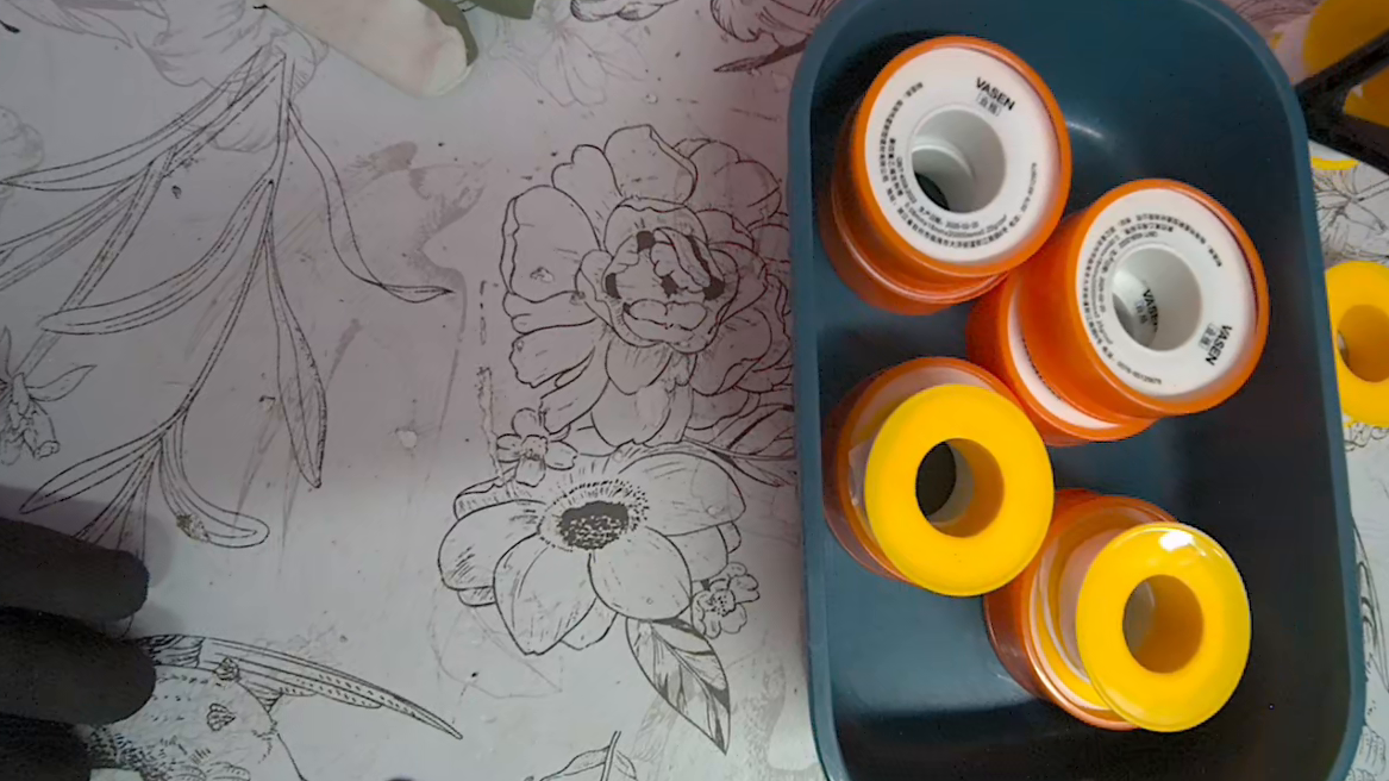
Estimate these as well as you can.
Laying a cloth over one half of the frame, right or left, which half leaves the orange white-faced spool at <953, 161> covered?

Right.

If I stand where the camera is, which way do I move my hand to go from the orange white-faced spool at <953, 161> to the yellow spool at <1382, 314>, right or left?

Right.

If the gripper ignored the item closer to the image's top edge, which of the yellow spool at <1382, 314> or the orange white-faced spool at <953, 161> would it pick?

The yellow spool.

